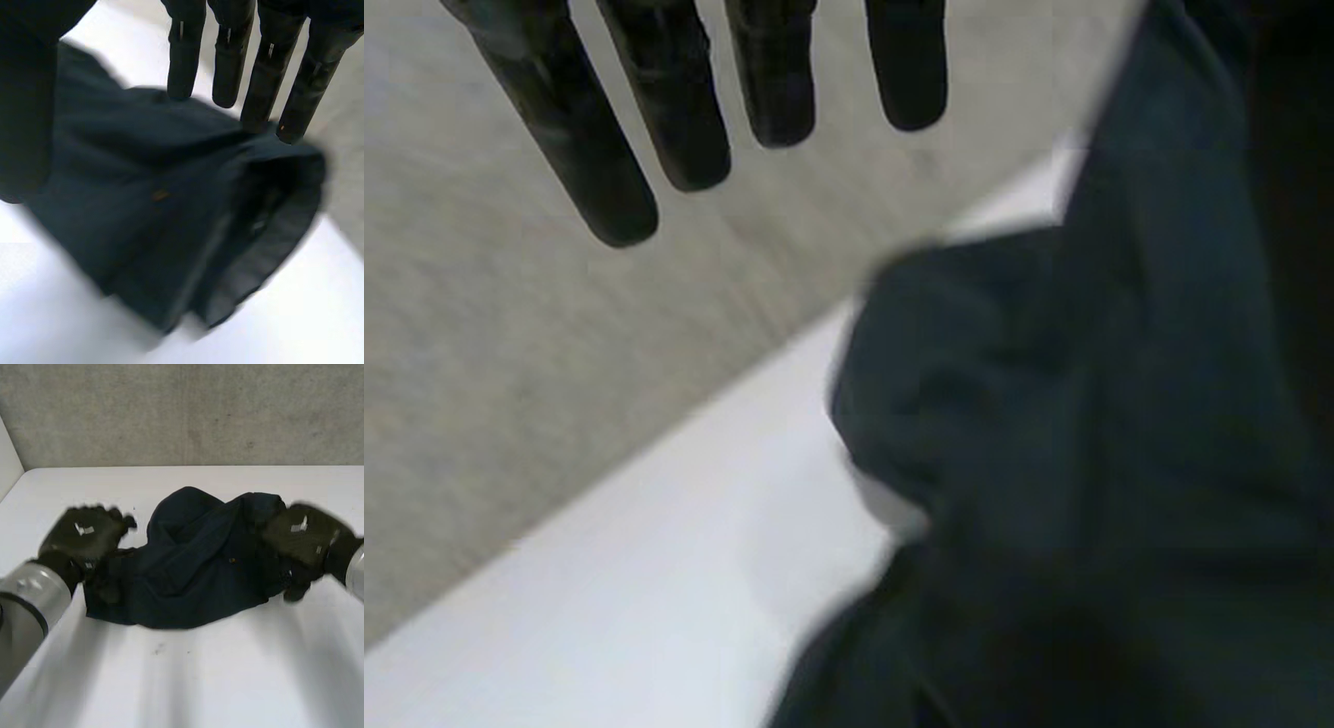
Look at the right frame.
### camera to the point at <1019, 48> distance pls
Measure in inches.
32.4 in

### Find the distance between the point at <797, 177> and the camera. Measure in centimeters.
75.3 cm

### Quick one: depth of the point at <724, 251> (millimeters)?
737 mm

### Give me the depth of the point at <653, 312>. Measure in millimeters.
721 mm

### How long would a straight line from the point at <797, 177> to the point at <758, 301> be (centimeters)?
11.9 cm

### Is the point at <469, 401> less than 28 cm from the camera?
no

